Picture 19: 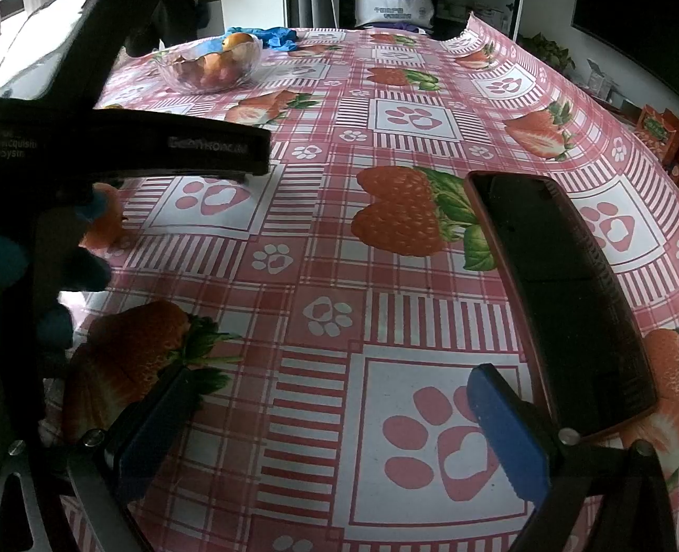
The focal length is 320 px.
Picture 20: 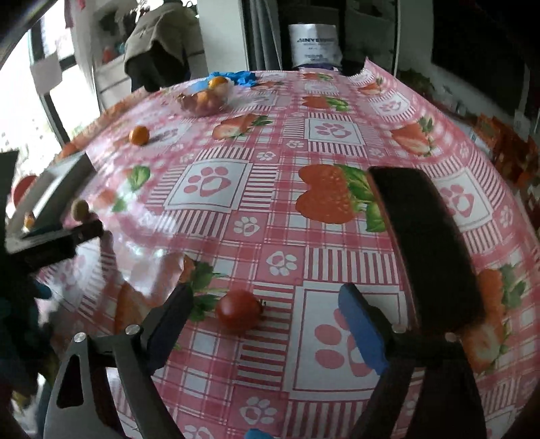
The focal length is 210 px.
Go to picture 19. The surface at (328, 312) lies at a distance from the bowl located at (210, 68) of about 11 in.
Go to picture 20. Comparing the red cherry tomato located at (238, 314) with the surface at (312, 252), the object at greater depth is the surface at (312, 252).
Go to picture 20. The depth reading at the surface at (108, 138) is 13 in.
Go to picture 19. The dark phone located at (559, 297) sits 5 in from the camera.
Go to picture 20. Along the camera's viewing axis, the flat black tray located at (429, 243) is 5 in out.
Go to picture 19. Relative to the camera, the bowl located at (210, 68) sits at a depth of 10 in.
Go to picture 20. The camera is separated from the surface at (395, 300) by 4 in.
